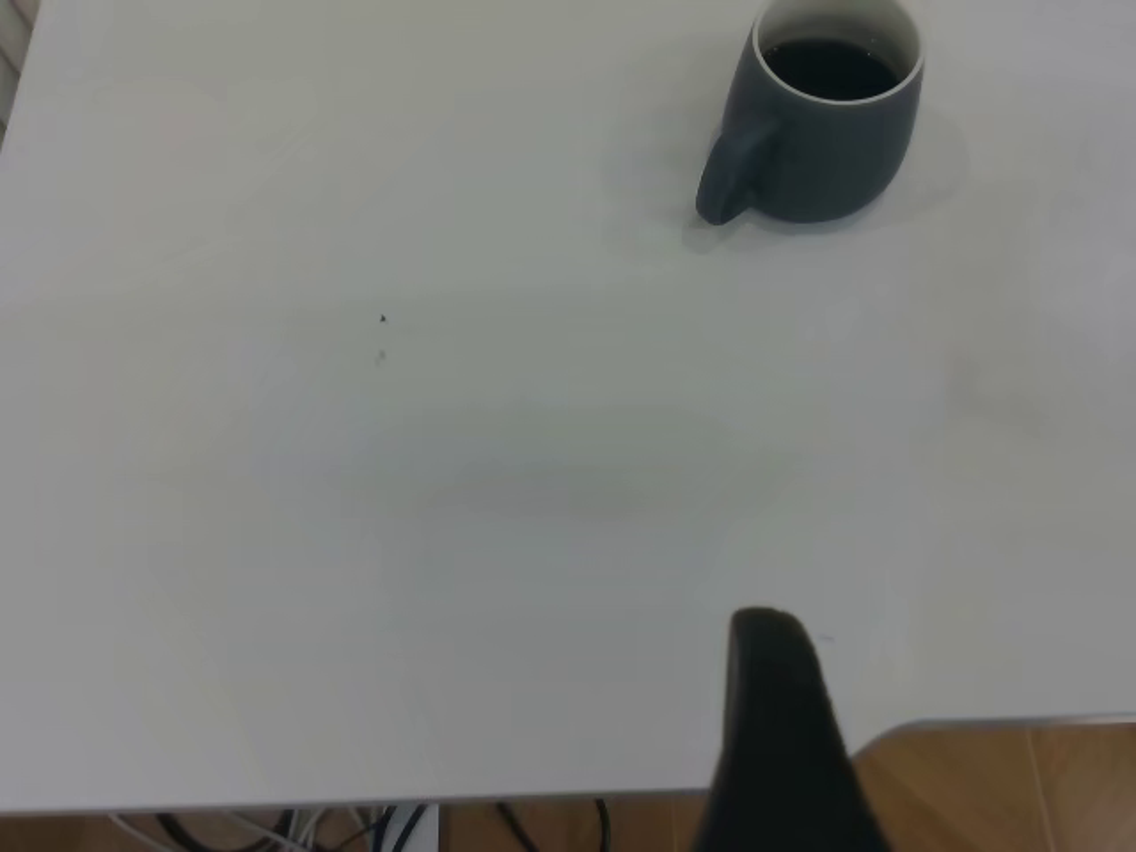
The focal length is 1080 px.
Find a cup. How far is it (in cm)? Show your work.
Location: (822, 102)
Edge pixels: (730, 88), (906, 145)
Span in pixels = sqrt((906 - 730)**2 + (145 - 88)**2) = 185 px
Real span ~ 9.0 cm
Distance from the camera = focal length * real span / span in pixels = 1080 * 9.0 / 185 = 52.5 cm
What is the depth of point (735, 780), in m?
0.090
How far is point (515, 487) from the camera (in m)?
0.504
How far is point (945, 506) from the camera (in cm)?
49.5
